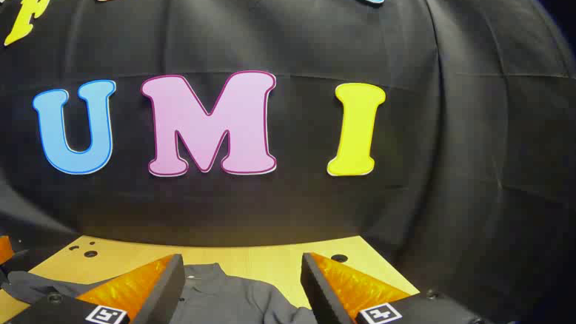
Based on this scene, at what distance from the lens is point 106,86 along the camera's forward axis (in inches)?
18.25

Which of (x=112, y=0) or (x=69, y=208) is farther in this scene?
(x=69, y=208)

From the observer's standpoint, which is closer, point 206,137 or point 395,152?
point 206,137

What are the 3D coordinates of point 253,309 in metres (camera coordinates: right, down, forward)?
(-0.055, 0.369, 0.426)

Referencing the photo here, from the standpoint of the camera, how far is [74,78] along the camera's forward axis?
43.0 cm

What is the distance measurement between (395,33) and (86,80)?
0.980 metres

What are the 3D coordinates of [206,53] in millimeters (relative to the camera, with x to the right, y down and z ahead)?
(-195, -317, 523)

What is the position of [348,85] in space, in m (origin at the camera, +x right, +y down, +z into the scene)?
(0.178, -0.239, 0.626)

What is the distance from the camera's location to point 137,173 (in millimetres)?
562

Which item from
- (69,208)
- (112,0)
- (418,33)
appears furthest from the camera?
(418,33)

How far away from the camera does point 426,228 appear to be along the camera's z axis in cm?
72.9

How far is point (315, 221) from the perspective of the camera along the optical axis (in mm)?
750

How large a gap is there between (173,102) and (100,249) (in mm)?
648

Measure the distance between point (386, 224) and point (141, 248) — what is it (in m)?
0.883

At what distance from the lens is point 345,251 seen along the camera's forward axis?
0.721 meters

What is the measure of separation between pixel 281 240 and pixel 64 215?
806mm

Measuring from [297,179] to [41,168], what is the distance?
2.709 feet

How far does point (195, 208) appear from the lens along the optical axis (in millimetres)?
644

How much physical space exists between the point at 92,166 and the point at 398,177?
0.972 meters

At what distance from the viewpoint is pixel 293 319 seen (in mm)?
413

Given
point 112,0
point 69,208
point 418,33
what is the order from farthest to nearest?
point 418,33 > point 69,208 > point 112,0

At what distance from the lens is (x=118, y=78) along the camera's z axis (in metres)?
0.476
